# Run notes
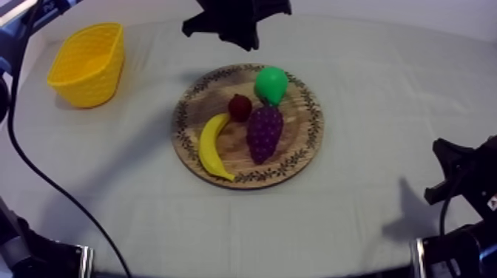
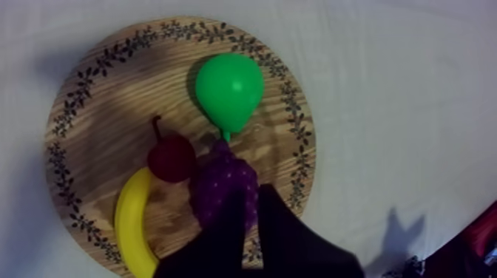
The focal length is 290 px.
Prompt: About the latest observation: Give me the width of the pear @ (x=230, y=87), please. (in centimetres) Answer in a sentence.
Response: My estimate is 7.1 cm.

